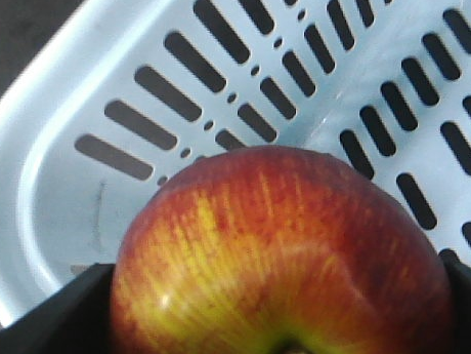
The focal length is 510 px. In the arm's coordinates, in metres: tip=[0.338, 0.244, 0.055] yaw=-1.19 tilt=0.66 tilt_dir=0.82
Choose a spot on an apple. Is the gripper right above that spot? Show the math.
Apple: at (280, 293)
Spot straight below the gripper: (278, 309)
Gap right in the picture: about 0.011 m
Gap up in the picture: about 0.003 m
Picture right, in the arm's axes = (cos(yaw), sin(yaw)) = (cos(-1.19), sin(-1.19)) = (0.372, -0.928)
Picture up, in the arm's axes = (-sin(yaw), cos(yaw)) = (0.928, 0.372)
Move = gap right * picture right + gap up * picture up = 0.011 * (0.372, -0.928) + 0.003 * (0.928, 0.372) = (0.007, -0.009) m
New position = tip + move = (0.338, 0.244) + (0.007, -0.009) = (0.345, 0.235) m
Distance to move = sqrt(0.007^2 + (-0.009)^2) = 0.011 m
Lined up (within 0.02 m)? 0.011 < 0.02, so yes
